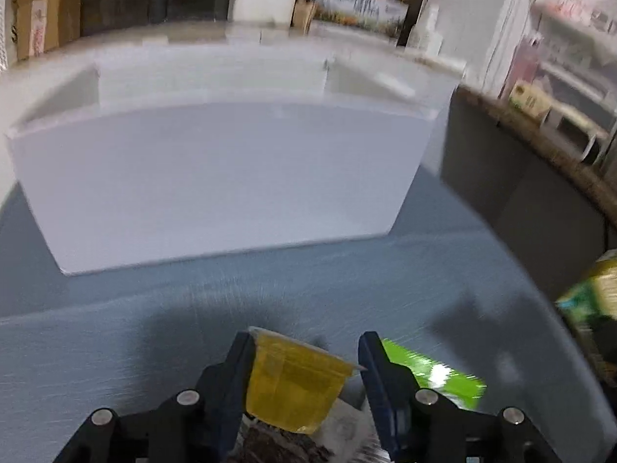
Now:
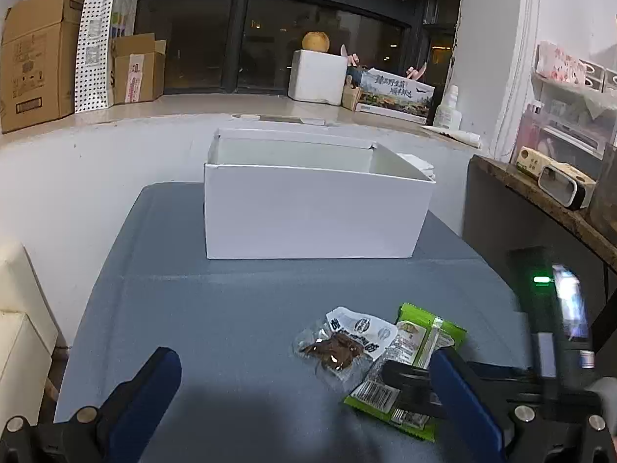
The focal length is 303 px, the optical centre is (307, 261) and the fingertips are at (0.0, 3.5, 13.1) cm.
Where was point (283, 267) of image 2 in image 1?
[171, 278]
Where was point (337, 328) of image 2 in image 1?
[255, 421]
